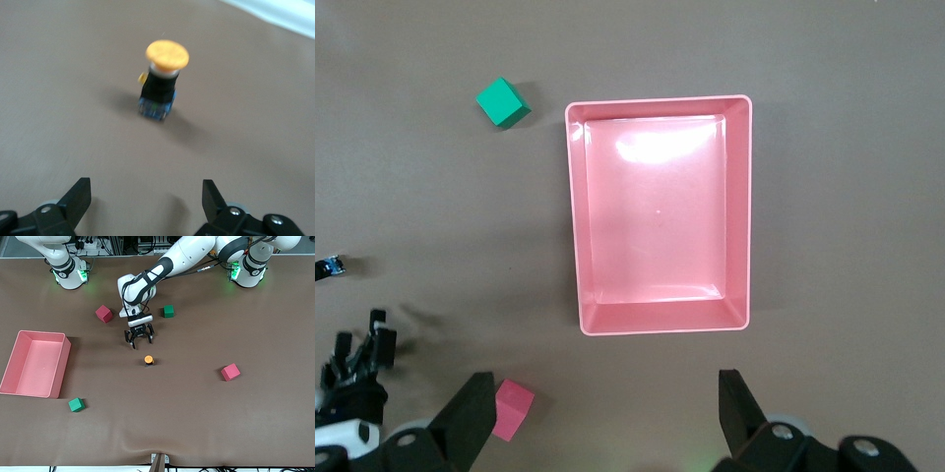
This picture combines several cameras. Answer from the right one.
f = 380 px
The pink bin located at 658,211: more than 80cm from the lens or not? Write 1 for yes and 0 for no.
0
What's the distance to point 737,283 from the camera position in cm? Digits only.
58.3
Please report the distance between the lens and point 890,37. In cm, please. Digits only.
55.9
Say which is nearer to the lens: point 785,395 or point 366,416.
point 366,416
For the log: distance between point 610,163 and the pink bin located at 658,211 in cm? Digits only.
10.9
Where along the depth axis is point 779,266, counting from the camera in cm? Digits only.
62.8
